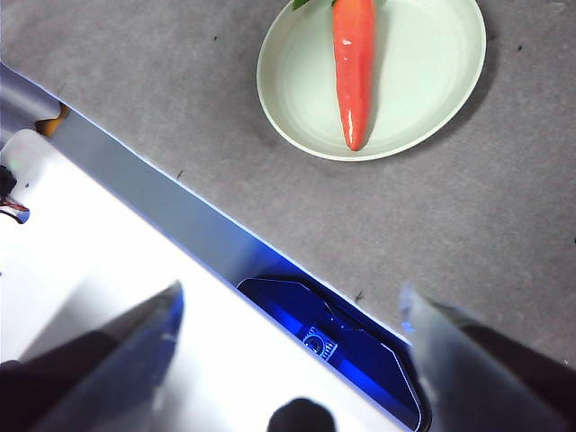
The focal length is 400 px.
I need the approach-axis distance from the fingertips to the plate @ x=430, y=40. 27.7 cm
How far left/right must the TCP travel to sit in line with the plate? Right by 12.1 cm
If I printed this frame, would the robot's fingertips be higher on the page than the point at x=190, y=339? Yes
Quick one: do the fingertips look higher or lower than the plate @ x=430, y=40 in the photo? Lower
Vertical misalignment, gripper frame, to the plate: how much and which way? Up by 8.5 cm
